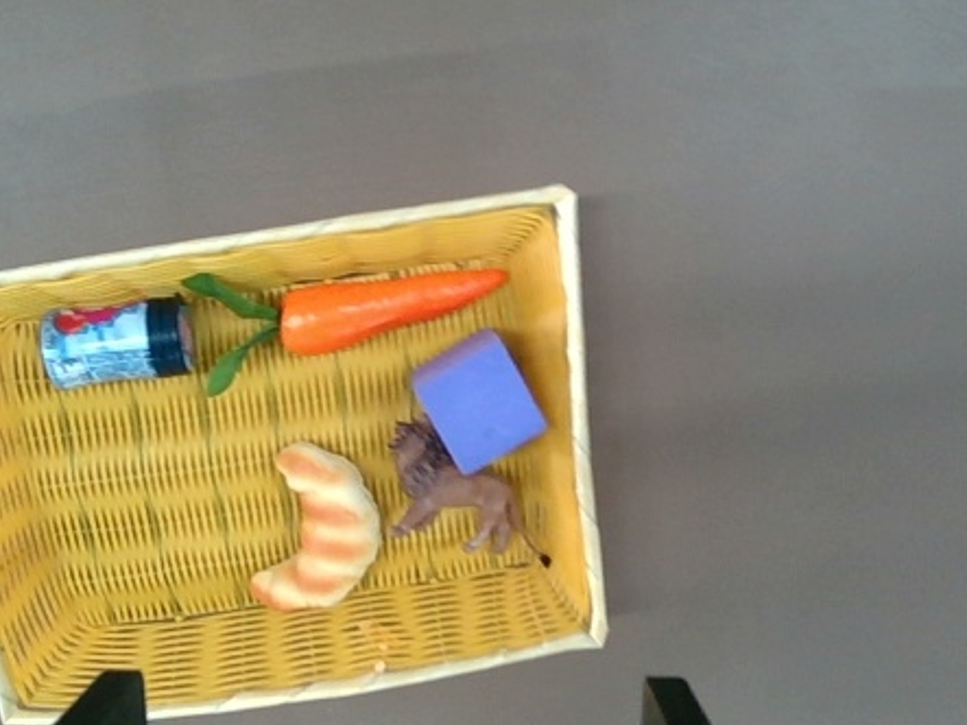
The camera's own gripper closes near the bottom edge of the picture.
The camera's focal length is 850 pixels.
From the wrist cam's point of view, where is the small jar relative to the gripper's aim, horizontally and vertically, in cm? Round it.

17 cm to the left, 5 cm up

By how much should the gripper move forward to bring its tips level with the croissant, in cm? Round it.

37 cm

distance left right from fingers to the croissant, in cm? Round it.

6 cm to the left

